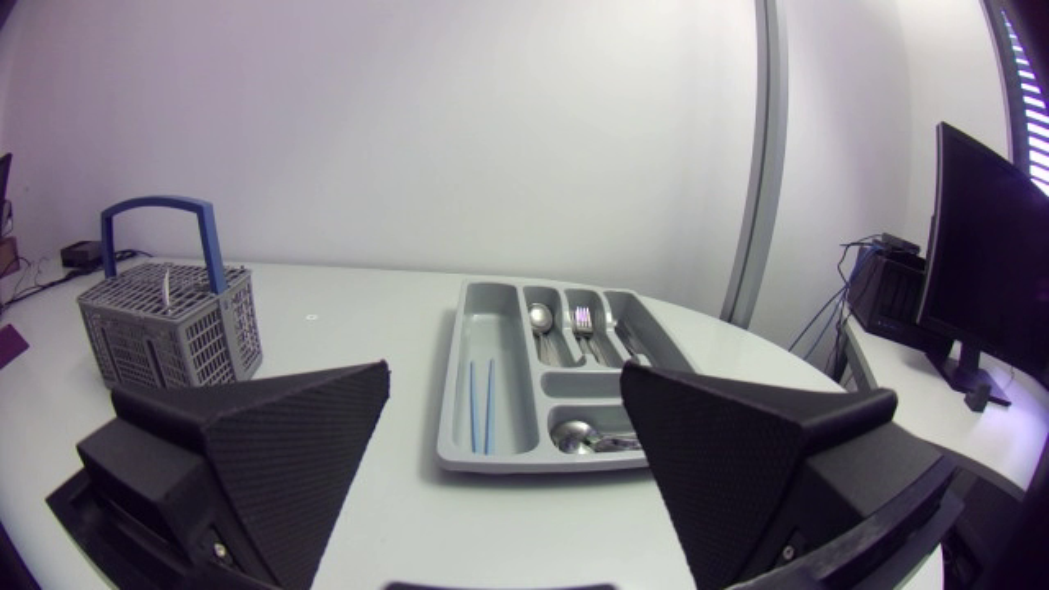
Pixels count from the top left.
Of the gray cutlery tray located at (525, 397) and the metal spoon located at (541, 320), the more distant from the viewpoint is the metal spoon.
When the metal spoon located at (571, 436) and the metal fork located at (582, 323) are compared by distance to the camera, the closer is the metal spoon.
